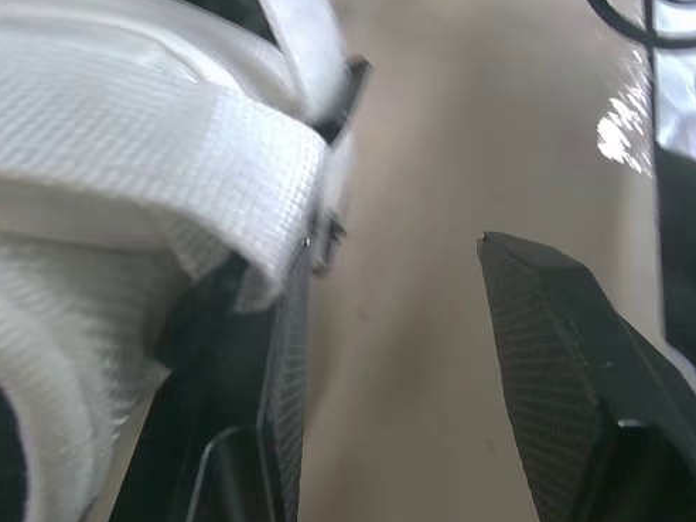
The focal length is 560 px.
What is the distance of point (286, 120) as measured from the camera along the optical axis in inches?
3.05

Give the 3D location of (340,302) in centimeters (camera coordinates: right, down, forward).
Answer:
(-0.2, 1.0, 14.1)

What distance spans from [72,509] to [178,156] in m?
0.05

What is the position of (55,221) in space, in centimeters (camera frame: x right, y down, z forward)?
(-3.6, -0.5, 6.8)

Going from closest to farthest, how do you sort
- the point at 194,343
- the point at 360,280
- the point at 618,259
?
the point at 194,343
the point at 360,280
the point at 618,259

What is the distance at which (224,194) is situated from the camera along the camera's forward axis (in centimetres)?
6.7

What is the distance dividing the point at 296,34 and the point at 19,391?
6.4 cm

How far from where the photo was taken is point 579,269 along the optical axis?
75 mm

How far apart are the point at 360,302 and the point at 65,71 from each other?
3.50 inches

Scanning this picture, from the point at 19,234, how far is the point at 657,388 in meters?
0.07

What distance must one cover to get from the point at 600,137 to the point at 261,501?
8.61 inches

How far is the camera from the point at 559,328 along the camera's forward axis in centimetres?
6.6

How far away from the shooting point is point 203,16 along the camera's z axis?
0.11 meters

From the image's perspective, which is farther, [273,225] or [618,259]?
[618,259]

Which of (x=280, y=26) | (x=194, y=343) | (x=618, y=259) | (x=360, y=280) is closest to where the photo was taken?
(x=194, y=343)

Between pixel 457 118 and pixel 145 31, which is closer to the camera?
pixel 145 31

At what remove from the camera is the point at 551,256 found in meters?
0.08

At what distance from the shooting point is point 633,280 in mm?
187

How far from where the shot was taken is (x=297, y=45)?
0.293 feet

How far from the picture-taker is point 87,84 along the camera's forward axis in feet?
0.23

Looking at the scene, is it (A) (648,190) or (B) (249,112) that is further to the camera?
(A) (648,190)

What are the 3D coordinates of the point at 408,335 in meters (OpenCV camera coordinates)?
(0.015, 0.018, 0.140)

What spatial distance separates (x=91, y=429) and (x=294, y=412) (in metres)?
0.03
